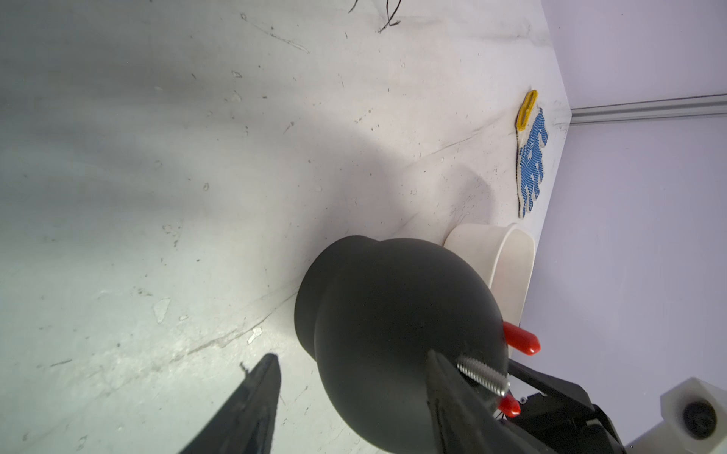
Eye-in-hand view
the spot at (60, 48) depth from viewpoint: 9.3 cm
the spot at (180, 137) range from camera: 12.1 cm
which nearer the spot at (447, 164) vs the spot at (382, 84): the spot at (382, 84)
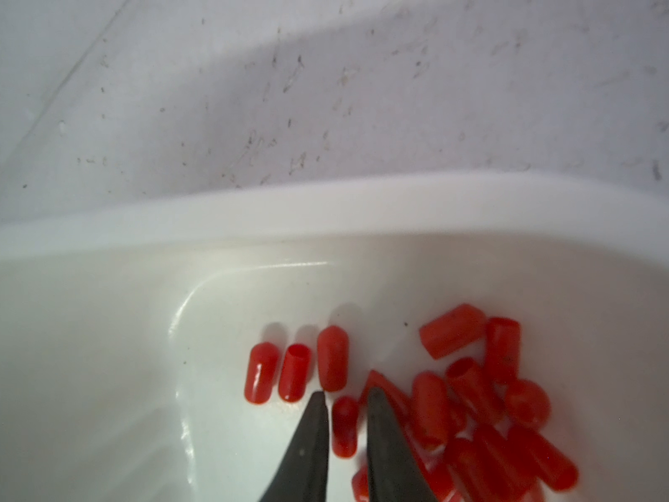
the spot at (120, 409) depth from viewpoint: 10.4 cm
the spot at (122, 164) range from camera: 11.7 cm
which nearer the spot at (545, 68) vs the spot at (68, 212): the spot at (545, 68)
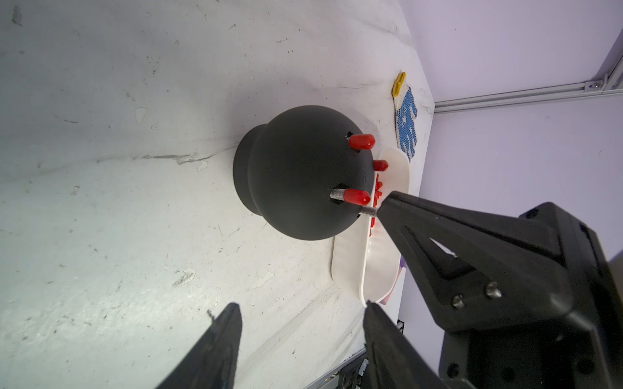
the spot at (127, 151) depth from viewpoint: 15.7 cm
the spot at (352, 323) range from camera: 45.5 cm
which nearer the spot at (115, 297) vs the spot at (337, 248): the spot at (115, 297)
